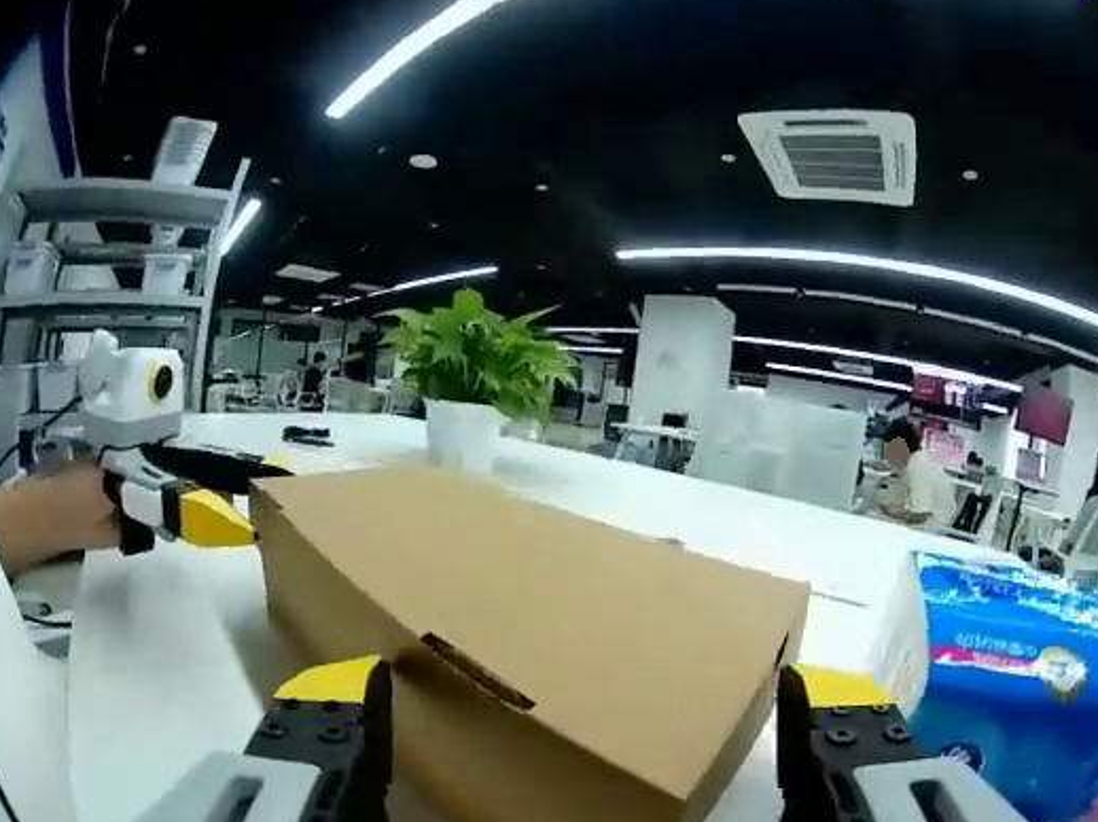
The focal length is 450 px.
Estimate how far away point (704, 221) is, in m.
3.09
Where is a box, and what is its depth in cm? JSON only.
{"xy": [583, 691], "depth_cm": 9.8}
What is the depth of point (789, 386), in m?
5.12
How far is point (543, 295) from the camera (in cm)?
524.7
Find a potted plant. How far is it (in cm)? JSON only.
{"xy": [480, 365], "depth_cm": 76.0}
